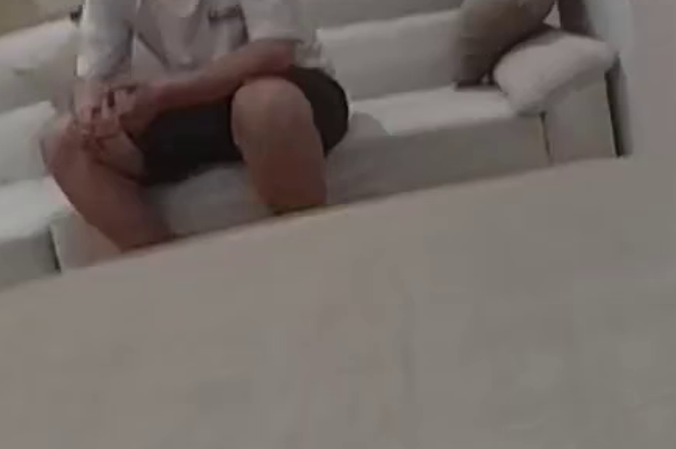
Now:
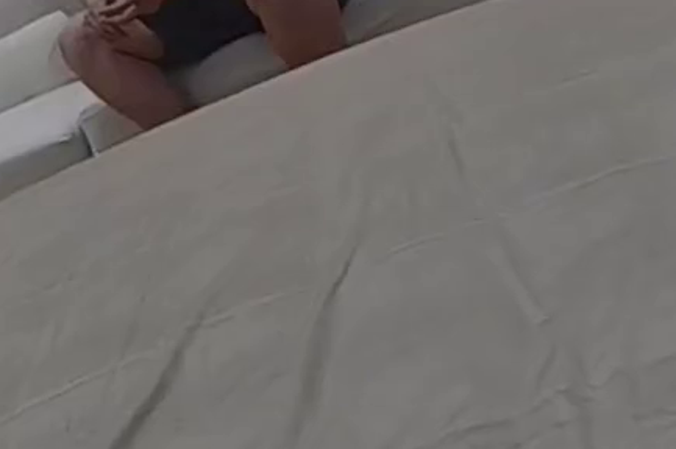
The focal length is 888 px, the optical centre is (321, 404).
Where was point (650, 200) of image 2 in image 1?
out of view
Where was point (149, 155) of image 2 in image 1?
[106, 289]
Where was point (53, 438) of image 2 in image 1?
out of view
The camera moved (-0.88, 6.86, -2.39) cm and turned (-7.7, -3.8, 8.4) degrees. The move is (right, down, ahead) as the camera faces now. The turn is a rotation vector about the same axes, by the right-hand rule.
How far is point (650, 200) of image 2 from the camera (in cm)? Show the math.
Same point in image 1: out of view, so can't triangulate
Depth by eye ≈ 55.0 cm
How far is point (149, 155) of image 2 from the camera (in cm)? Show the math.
Same point in image 1: (106, 289)
Lens distortion: too large to triangulate
Depth by eye ≈ 104.2 cm
